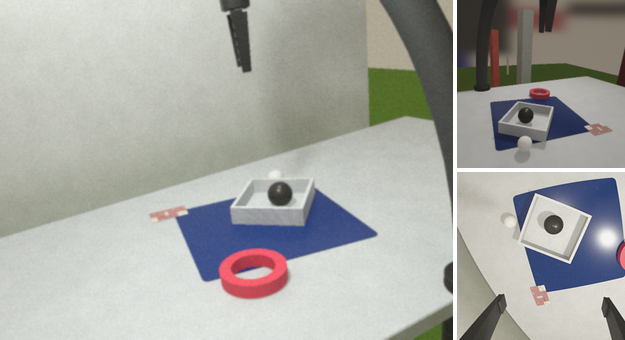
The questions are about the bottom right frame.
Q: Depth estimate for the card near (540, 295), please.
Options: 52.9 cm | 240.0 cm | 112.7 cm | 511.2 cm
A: 52.9 cm
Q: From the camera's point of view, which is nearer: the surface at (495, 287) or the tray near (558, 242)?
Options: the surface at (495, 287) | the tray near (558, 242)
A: the tray near (558, 242)
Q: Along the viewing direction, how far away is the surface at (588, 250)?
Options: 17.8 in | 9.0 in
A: 17.8 in
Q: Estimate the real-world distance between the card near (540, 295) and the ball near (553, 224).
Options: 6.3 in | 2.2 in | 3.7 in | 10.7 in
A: 10.7 in
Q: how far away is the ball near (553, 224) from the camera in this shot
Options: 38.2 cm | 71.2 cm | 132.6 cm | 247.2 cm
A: 38.2 cm
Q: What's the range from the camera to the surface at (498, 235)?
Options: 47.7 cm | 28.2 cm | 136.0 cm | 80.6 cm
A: 47.7 cm
